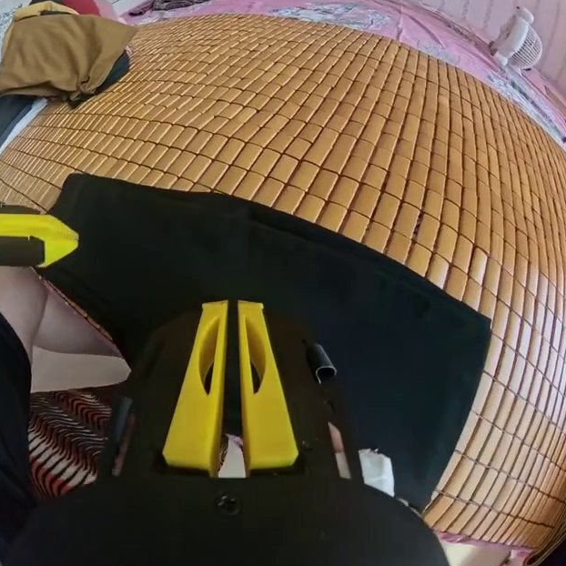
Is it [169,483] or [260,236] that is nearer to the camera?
[169,483]

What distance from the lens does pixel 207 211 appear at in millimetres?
254

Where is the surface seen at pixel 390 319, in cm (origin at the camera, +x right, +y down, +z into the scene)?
(10.1, 3.2, 23.1)

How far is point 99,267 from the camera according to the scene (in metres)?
0.239

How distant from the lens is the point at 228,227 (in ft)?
0.811

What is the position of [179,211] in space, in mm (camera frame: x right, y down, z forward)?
(-108, -78, 255)

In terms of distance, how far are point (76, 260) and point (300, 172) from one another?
294 mm

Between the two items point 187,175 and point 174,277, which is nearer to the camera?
point 174,277

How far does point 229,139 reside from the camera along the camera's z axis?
316 mm

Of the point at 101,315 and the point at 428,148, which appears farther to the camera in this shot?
the point at 428,148

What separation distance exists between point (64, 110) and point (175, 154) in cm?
42.9

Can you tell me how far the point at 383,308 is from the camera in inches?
9.17

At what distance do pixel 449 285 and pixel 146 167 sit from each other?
40.1cm

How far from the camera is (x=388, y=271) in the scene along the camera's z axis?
243 millimetres

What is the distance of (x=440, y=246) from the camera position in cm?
27.0

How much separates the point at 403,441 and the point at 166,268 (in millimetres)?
281

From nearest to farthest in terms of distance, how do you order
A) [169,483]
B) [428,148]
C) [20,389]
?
[169,483]
[20,389]
[428,148]

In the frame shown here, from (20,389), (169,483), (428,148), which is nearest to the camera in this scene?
(169,483)

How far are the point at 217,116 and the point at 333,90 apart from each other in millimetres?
197

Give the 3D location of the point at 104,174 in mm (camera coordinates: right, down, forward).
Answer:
(-255, -170, 301)

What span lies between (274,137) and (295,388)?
1.094ft

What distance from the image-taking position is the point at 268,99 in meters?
0.356

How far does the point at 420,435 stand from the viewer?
7.89 inches
